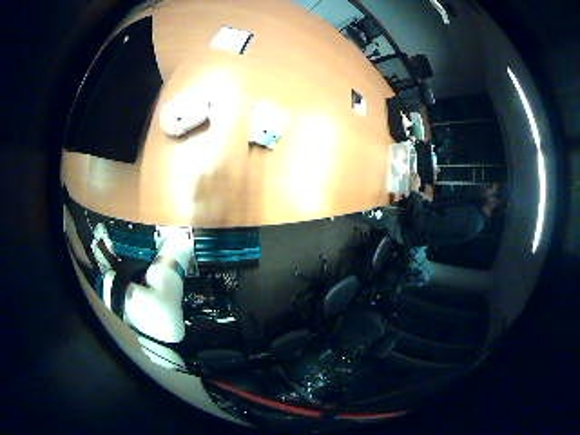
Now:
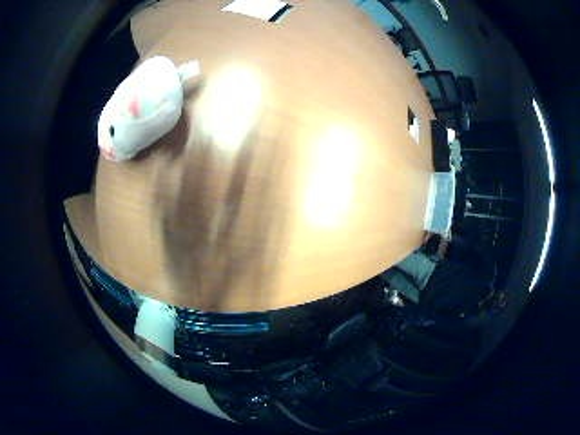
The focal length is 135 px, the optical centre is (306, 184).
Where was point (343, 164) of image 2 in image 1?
[292, 131]
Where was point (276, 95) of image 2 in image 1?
[250, 99]
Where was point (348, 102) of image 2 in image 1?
[294, 96]
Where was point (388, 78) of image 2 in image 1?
[332, 72]
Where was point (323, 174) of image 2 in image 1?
[280, 137]
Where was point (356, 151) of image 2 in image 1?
[301, 124]
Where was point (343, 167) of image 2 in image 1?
[292, 133]
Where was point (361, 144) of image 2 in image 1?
[305, 119]
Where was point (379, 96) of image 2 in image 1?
[321, 87]
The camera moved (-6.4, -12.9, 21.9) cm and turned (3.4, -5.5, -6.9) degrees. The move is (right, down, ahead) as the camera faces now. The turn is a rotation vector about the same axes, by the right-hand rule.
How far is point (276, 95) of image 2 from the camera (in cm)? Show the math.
Same point in image 1: (250, 99)
Lens distortion: too large to triangulate
Depth by eye ≈ 20.4 cm
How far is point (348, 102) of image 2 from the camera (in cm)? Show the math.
Same point in image 1: (294, 96)
Lens distortion: too large to triangulate
Depth by eye ≈ 29.1 cm
